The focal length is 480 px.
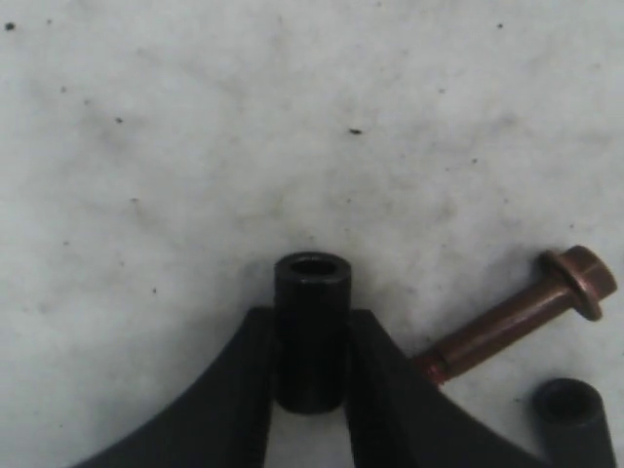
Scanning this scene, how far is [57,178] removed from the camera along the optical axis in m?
0.096

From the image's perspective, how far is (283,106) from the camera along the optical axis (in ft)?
0.330

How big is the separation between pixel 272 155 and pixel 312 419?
70 mm

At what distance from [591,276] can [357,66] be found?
0.071 m

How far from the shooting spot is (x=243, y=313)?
4.41 inches

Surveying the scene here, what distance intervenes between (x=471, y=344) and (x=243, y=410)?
63mm

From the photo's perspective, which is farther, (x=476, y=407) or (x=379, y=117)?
(x=476, y=407)

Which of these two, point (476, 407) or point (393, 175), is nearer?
point (393, 175)

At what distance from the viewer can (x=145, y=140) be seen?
0.097 metres

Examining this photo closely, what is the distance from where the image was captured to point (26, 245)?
9.9 centimetres

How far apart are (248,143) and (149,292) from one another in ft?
0.129

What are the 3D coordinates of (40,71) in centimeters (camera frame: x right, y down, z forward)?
(-5.1, -2.7, 9.0)

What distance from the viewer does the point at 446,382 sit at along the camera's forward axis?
0.129 metres

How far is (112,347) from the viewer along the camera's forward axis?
108 mm

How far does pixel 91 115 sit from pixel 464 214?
85 mm

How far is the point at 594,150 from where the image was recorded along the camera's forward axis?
0.386 ft

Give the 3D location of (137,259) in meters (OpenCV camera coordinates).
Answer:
(-0.038, 0.010, 0.104)

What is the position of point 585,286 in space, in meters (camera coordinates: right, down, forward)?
(0.062, 0.017, 0.110)

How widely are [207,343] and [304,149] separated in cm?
5.1

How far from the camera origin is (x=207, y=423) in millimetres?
70
